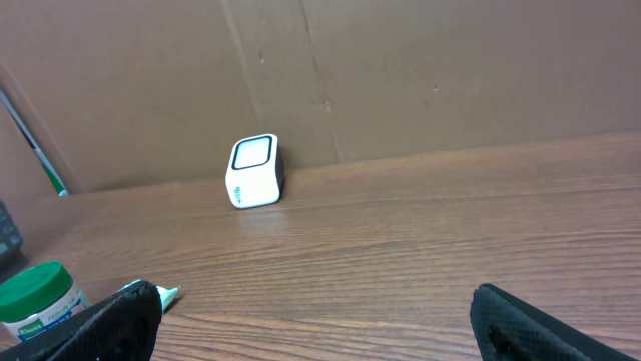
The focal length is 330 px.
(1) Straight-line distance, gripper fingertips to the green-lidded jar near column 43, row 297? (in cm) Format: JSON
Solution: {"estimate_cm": 37.6}
